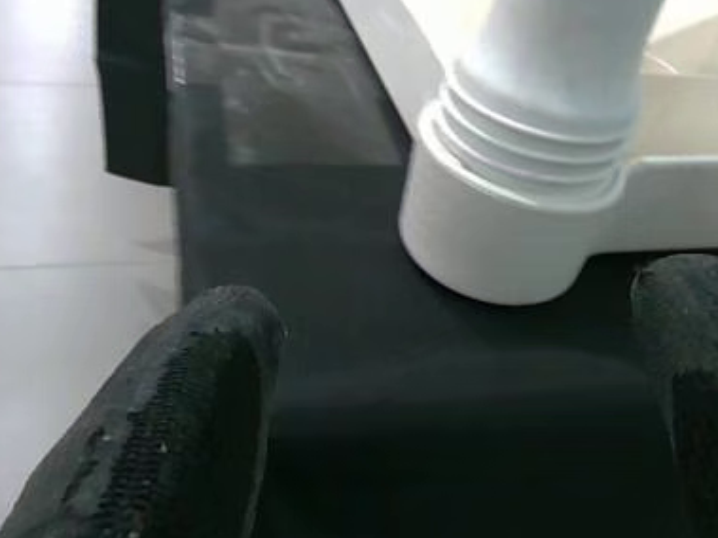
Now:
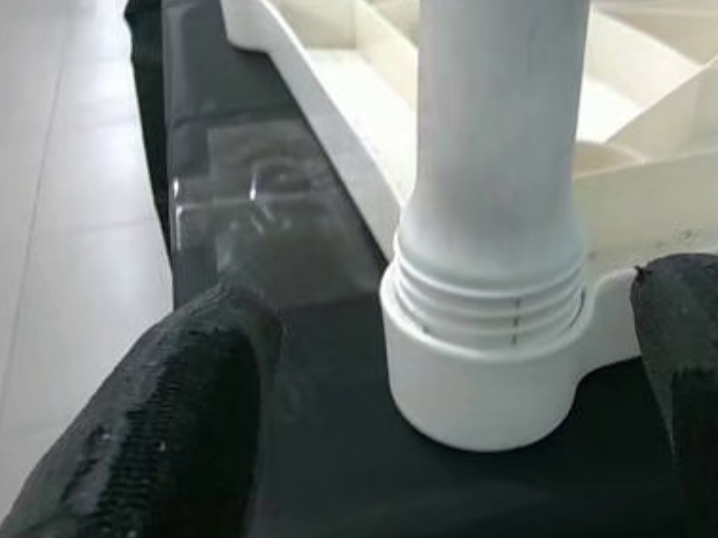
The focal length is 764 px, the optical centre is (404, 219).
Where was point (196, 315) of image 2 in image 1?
on the gripper
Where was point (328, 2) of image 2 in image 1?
out of view
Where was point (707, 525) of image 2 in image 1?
on the gripper
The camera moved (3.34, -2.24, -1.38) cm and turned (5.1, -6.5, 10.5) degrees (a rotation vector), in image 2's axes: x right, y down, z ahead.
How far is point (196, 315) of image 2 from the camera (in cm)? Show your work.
Same point in image 1: it moves with the camera, so can't triangulate
Estimated depth ≈ 8.6 cm
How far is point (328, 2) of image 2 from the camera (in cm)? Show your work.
Same point in image 1: out of view, so can't triangulate
Estimated depth ≈ 40.0 cm
